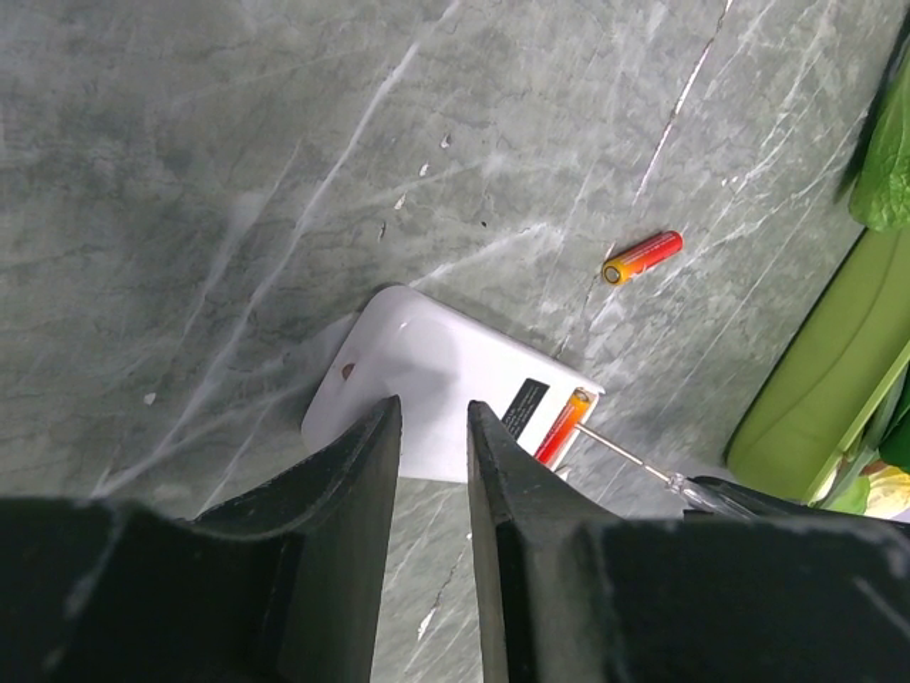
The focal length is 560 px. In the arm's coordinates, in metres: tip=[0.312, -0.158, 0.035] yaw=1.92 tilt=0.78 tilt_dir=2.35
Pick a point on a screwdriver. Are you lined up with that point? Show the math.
Screwdriver: pixel (703, 498)
Going straight down, the gripper lands at: (407, 392)
Error right in the image ≈ 0.125 m
Error up in the image ≈ -0.096 m
Image right, in the arm's axes = (cos(yaw), sin(yaw)) = (cos(1.92), sin(1.92)) = (-0.342, 0.940)
Image up, in the arm's axes = (-sin(yaw), cos(yaw)) = (-0.940, -0.342)
Move = error right * image right + error up * image up = 0.125 * (-0.342, 0.940) + (-0.096) * (-0.940, -0.342) = (0.047, 0.150) m
New position = tip + move = (0.312, -0.158) + (0.047, 0.150) = (0.359, -0.008) m
Distance to move = sqrt(0.047^2 + 0.150^2) = 0.157 m
Lined up (within 0.02 m)? 0.157 >= 0.02, so no
